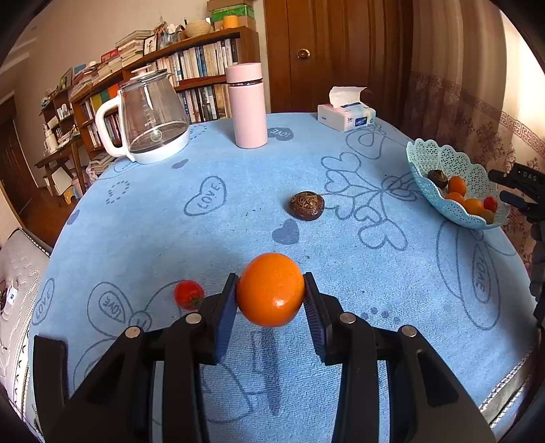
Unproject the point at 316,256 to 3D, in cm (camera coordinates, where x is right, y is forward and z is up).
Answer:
(4.6, 20.4, -3.2)

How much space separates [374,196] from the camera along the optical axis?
0.26m

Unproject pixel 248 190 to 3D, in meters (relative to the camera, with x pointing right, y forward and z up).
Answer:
(-0.030, 0.282, 0.046)

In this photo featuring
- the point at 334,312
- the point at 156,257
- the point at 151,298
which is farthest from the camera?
the point at 156,257

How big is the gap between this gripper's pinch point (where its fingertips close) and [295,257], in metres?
0.08

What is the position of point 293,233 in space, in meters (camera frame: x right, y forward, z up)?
(0.025, 0.227, -0.010)

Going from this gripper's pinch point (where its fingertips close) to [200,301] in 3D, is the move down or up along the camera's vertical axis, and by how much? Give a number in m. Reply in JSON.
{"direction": "down", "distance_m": 0.030}

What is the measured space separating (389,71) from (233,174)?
1.18 m

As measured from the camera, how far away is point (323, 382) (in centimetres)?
11.8

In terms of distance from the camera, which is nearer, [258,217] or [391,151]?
[258,217]

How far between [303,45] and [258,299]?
4.106ft

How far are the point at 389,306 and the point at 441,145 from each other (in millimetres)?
885

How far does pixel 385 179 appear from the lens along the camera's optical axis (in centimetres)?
29.0

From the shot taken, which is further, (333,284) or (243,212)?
(243,212)

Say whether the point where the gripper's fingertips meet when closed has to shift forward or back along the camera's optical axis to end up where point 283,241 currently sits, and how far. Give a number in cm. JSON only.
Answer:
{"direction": "forward", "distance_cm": 8.9}

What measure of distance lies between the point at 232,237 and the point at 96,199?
0.29 metres

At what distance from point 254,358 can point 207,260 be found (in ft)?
0.36

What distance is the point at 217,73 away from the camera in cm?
87.2

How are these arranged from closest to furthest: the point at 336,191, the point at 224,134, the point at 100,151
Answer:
the point at 336,191
the point at 224,134
the point at 100,151

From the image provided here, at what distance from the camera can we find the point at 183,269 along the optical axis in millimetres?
199

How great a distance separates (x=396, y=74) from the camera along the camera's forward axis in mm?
795

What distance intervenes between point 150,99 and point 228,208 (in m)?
0.29

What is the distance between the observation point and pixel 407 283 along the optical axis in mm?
170

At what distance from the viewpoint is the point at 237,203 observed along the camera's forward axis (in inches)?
10.44

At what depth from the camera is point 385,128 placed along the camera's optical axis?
1.463 feet

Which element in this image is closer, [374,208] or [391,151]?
[374,208]

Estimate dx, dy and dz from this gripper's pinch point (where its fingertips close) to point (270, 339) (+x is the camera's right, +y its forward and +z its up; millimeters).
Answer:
(0, 17, -56)
